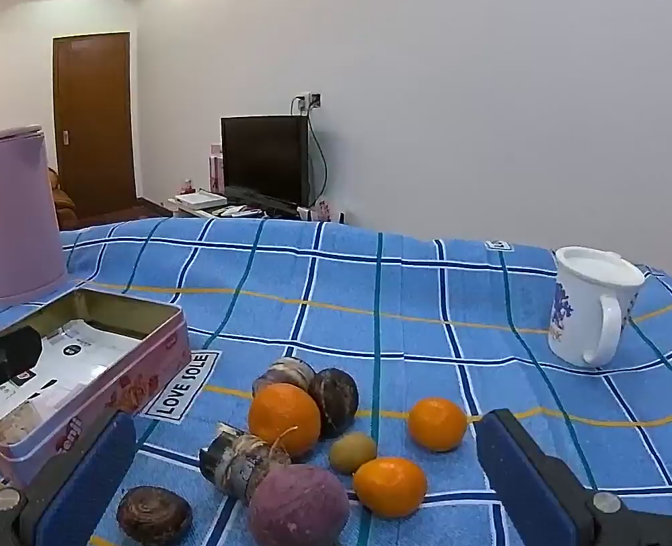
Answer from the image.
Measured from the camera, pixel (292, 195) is 2.0 m away.
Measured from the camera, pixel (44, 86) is 3.1 m away.
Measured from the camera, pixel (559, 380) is 0.3 m away.
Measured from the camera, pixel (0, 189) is 0.4 m away.
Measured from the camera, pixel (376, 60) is 1.6 m away.
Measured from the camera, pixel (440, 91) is 1.4 m away.
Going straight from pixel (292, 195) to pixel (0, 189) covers 1.6 m.
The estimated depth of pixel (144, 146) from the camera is 3.8 m.
